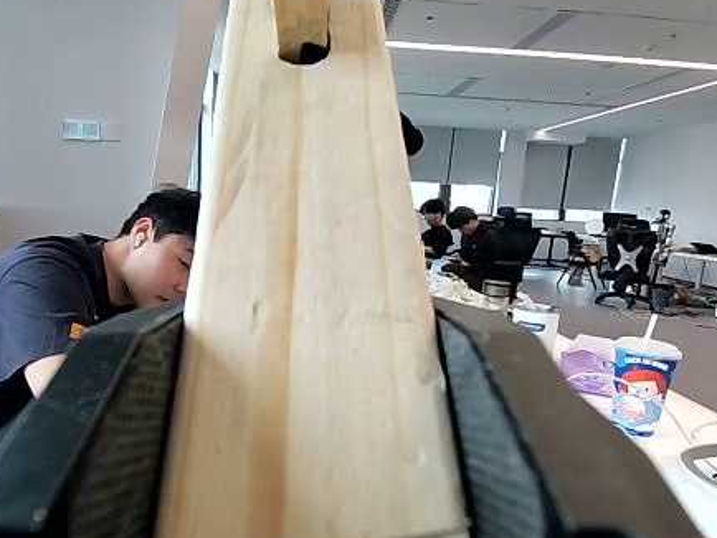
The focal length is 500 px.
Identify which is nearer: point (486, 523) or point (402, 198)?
point (486, 523)

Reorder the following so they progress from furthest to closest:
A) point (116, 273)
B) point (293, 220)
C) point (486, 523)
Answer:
point (116, 273)
point (293, 220)
point (486, 523)

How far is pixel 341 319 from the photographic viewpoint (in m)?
0.079

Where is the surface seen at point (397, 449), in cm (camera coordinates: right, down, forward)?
(0.5, 2.5, 7.1)

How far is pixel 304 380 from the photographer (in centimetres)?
7.4

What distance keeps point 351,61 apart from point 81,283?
0.877 meters

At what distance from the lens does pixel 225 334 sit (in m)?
0.077

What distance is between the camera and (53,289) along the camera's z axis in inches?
30.55

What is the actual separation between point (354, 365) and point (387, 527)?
2.2 centimetres

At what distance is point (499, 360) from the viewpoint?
6.7 centimetres

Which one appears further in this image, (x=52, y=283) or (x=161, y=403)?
(x=52, y=283)

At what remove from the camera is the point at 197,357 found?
75mm

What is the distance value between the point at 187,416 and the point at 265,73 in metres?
0.067

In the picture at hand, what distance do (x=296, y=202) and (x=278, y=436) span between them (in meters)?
0.040

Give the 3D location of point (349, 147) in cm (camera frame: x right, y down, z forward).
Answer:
(-0.2, -2.3, 9.4)

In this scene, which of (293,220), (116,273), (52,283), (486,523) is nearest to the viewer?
(486,523)

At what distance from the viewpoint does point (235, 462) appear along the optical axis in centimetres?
6.9

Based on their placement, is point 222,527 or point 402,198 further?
point 402,198

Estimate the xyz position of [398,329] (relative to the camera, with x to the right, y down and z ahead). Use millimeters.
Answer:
(6, 9, 79)

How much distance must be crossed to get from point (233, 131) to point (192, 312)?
0.037 meters

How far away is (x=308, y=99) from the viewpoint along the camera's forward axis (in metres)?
0.098

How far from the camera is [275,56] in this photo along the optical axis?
0.101m

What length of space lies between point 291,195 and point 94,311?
0.886 metres
